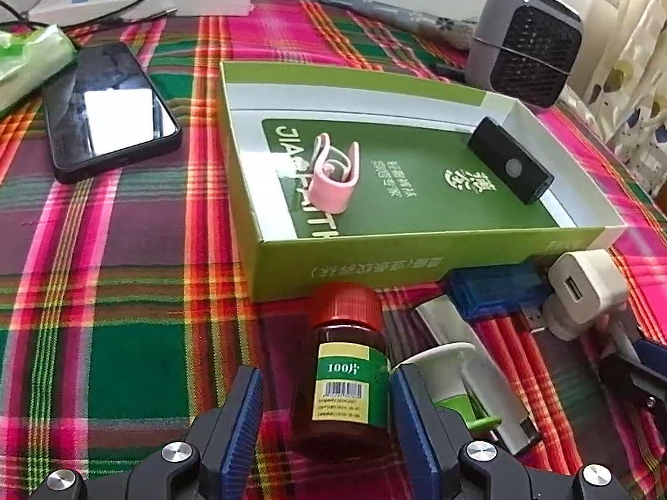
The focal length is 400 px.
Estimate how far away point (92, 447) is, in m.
0.10
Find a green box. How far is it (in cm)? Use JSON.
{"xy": [427, 210], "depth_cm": 20.9}
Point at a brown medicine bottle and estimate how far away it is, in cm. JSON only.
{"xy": [341, 400], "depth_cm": 10.6}
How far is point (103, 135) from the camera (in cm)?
18.3
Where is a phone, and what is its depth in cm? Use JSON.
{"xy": [108, 117], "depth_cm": 19.2}
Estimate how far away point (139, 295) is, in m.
0.14
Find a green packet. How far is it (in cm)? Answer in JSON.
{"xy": [36, 59], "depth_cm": 17.8}
